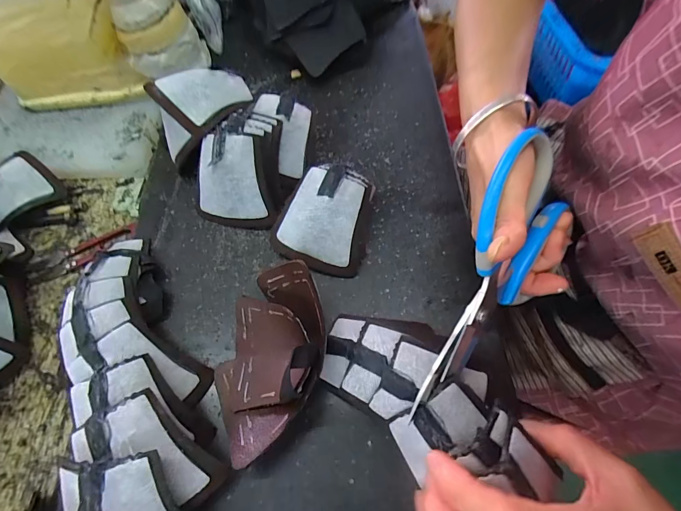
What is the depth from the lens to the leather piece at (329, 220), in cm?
29.8
